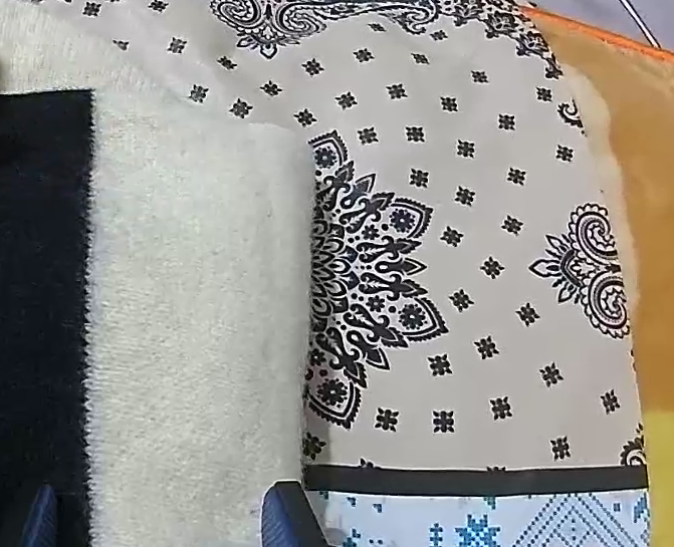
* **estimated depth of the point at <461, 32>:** 24.0 cm
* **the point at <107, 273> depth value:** 12.8 cm
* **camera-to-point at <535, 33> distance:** 24.4 cm
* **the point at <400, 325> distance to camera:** 18.5 cm
